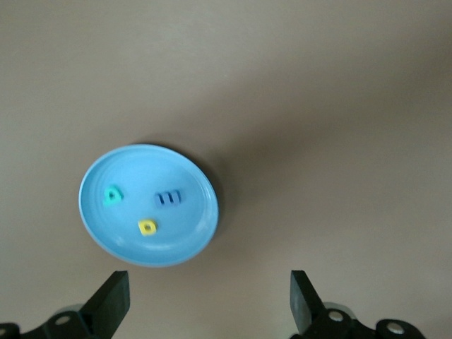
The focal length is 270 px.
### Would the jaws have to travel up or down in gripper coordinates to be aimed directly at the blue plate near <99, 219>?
down

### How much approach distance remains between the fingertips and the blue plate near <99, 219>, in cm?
24.2cm

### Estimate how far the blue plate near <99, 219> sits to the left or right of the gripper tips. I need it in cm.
left by 18.3cm

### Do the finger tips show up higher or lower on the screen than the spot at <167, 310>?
higher

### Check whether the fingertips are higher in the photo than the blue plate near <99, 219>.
no

